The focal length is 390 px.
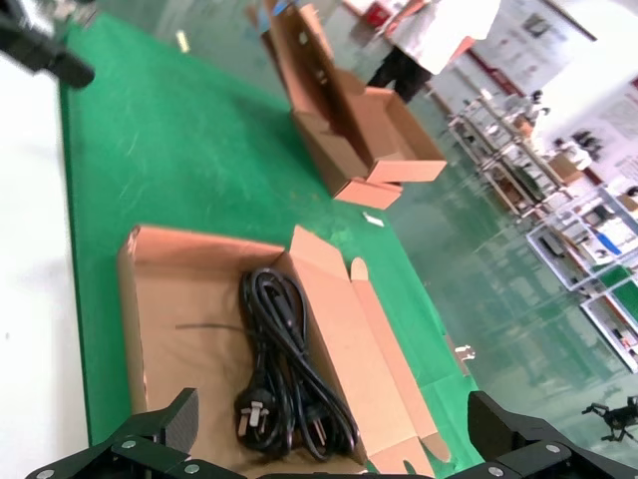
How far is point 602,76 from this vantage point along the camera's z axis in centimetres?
507.5

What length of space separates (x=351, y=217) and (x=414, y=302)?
0.642 ft

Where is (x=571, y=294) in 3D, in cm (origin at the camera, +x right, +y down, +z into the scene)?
(293.2, 62.7, 452.3)

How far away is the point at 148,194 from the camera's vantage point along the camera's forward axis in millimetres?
444

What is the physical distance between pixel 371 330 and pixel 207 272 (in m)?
0.25

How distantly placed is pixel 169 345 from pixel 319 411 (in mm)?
148

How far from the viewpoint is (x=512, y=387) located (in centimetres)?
241.7

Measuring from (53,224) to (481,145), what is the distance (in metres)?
6.02

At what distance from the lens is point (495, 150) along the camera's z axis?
542.2cm

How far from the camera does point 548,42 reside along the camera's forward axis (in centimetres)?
548.7

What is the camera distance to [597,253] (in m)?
4.46

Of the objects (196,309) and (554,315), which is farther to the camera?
(554,315)

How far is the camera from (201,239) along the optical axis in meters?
0.39

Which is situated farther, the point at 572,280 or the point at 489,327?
the point at 572,280

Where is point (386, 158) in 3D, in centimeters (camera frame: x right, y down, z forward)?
(11.8, -15.0, 70.8)

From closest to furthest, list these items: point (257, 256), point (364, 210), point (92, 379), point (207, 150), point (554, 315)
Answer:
point (92, 379)
point (257, 256)
point (207, 150)
point (364, 210)
point (554, 315)

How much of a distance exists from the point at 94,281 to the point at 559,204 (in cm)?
548.8

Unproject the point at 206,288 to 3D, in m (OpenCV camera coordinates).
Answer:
(-0.122, 0.051, 0.417)

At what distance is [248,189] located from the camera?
57.8 centimetres

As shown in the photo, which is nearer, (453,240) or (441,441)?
(441,441)

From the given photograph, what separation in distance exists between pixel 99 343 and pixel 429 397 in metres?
0.44

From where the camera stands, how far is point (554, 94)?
213.36 inches

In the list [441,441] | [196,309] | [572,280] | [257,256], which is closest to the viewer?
[196,309]
